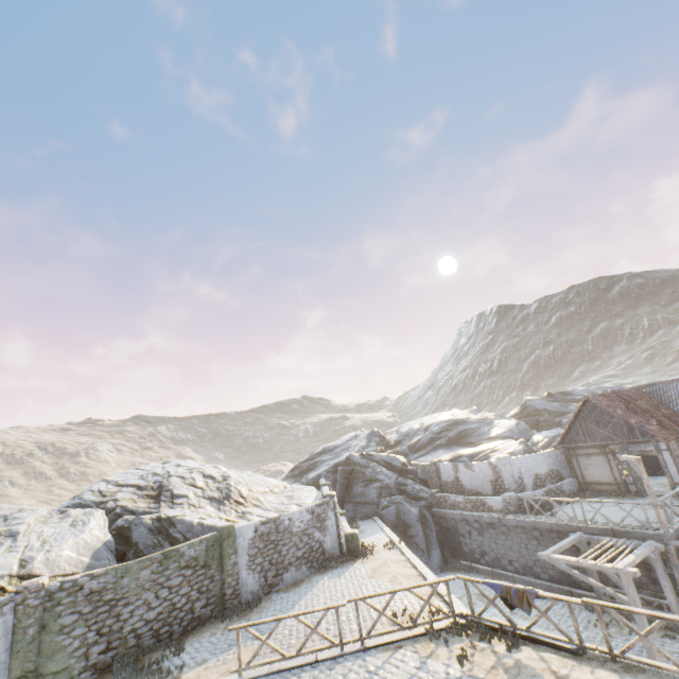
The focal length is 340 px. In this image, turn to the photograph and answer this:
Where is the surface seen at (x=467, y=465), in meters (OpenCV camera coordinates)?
(9.00, 8.85, 23.89)

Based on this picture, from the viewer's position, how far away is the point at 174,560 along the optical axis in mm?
13242

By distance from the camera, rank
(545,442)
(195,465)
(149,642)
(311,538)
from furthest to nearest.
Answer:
(545,442), (195,465), (311,538), (149,642)

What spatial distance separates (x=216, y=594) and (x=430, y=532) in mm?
15437

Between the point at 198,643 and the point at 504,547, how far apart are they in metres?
16.9

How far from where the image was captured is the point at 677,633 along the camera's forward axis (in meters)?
12.9

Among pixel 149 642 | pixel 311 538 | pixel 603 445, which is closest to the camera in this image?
pixel 149 642

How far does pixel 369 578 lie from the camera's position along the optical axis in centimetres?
1470

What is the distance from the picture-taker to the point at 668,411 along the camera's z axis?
71.7ft

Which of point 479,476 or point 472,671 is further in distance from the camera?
point 479,476

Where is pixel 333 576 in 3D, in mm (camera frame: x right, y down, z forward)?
(-269, 10929, 15648)

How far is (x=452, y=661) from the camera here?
872 centimetres

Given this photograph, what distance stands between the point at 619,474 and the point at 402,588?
17.8 m

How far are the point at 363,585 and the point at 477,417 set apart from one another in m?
29.6

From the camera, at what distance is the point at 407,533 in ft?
78.2

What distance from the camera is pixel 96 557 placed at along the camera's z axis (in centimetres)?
1420

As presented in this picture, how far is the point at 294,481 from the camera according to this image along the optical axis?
1409 inches

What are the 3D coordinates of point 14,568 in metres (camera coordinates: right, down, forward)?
(-11.22, 7.89, 11.72)

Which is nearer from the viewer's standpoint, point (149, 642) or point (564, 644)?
point (564, 644)

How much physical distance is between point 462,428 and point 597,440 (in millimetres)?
16672

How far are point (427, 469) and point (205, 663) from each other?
20.7 meters

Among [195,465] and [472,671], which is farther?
[195,465]

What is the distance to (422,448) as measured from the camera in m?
35.7
